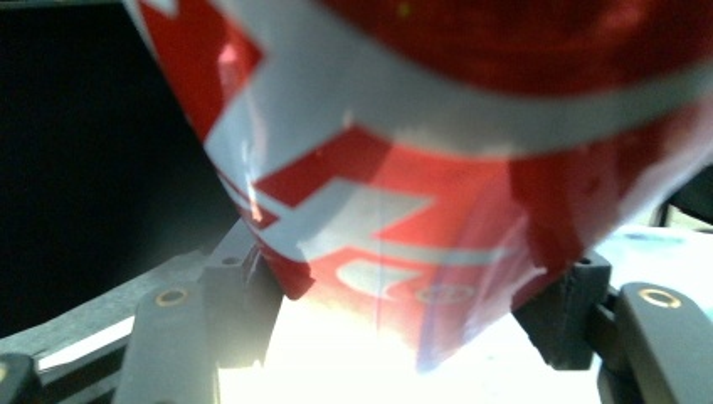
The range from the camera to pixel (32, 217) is 1.14 meters.
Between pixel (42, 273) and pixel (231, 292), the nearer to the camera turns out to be pixel (231, 292).
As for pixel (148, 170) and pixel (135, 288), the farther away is pixel (135, 288).
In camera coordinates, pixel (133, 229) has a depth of 1.40 meters.
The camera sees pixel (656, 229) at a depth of 0.23 meters.
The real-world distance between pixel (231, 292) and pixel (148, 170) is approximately 1.45 meters.
